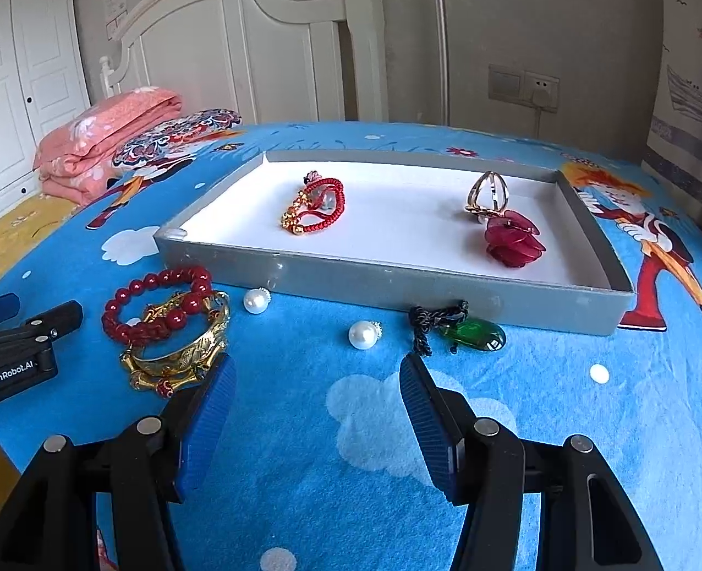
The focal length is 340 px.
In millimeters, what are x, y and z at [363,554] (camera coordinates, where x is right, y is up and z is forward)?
(7, -92, 90)

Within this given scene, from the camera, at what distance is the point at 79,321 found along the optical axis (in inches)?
6.55

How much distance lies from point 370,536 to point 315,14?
99.3 centimetres

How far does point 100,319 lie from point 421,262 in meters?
0.22

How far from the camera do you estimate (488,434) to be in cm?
7.3

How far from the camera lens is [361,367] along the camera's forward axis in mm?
155

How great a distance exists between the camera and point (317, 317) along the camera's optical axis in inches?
7.11

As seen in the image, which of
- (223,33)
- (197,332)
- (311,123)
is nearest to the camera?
(197,332)

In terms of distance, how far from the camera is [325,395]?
0.14 meters

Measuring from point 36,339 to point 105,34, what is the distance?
2.05 meters

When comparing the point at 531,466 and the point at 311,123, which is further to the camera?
the point at 311,123

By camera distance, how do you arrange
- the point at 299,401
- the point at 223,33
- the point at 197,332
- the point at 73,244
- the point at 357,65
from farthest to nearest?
the point at 223,33, the point at 357,65, the point at 73,244, the point at 197,332, the point at 299,401

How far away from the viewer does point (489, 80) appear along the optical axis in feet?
2.15

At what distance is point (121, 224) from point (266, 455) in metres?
0.30

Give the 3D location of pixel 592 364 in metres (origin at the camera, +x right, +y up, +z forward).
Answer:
(0.127, -0.041, 0.141)

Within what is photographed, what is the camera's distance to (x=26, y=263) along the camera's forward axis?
25.4 cm

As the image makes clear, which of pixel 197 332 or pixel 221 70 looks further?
pixel 221 70

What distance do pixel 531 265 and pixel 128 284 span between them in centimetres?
28.4

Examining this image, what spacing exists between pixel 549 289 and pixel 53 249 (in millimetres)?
449

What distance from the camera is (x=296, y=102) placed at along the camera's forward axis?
880 mm

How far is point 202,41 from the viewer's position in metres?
0.86

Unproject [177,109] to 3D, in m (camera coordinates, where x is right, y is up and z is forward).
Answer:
(-0.658, 0.685, 1.060)

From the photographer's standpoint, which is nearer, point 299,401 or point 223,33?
point 299,401
